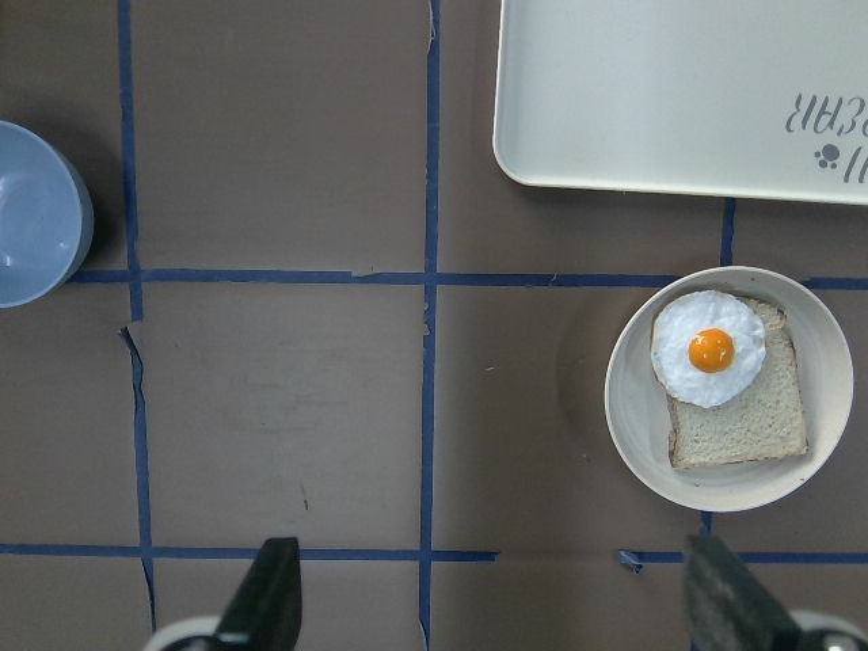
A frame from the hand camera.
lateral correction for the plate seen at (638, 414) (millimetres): right: 151
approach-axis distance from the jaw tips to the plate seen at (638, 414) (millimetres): 358
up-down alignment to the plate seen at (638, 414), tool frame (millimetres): down: 55
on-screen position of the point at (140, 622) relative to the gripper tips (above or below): below
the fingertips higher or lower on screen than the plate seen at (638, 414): lower
